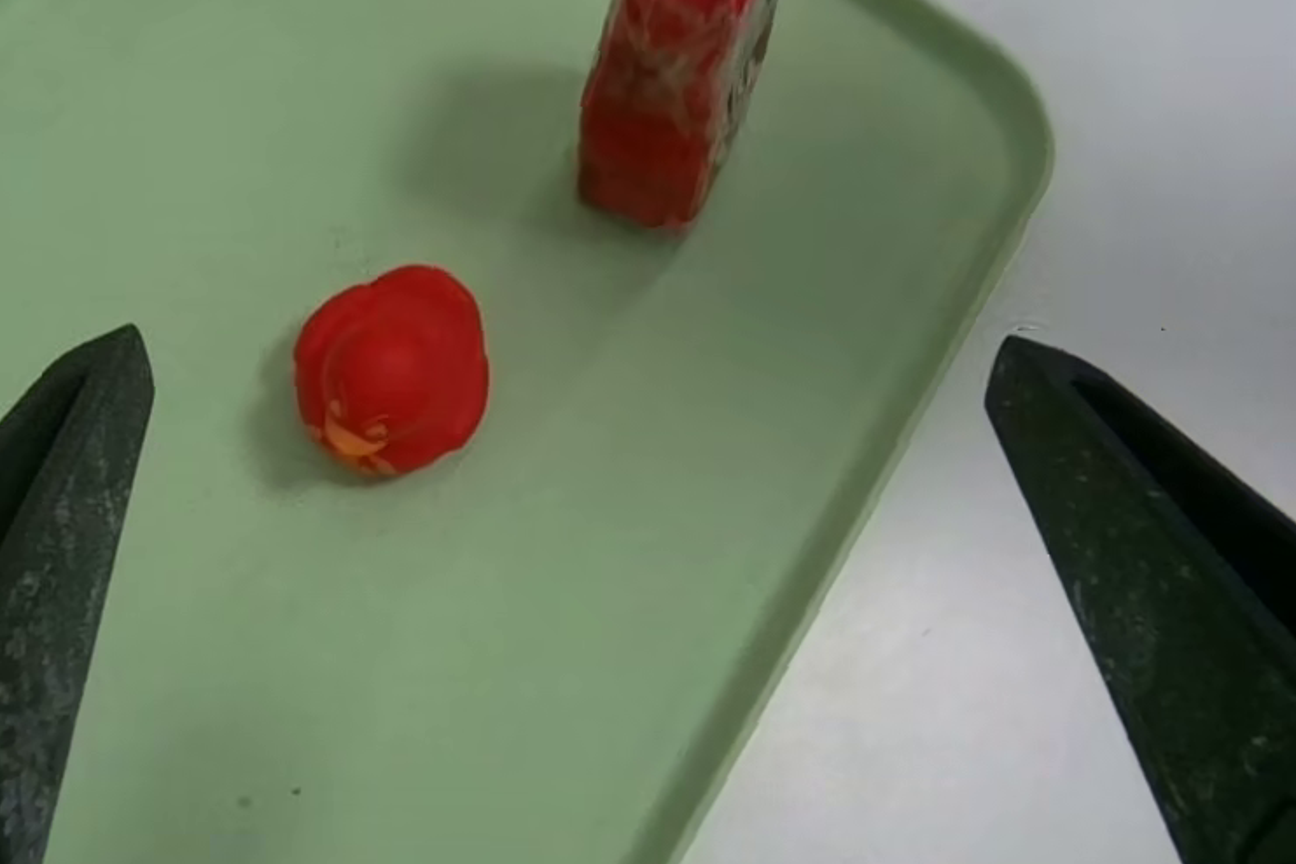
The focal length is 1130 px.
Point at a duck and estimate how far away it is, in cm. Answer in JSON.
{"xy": [389, 371], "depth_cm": 24.1}
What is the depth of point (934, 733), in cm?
27.9
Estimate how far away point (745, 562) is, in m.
0.282
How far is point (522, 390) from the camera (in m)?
0.287
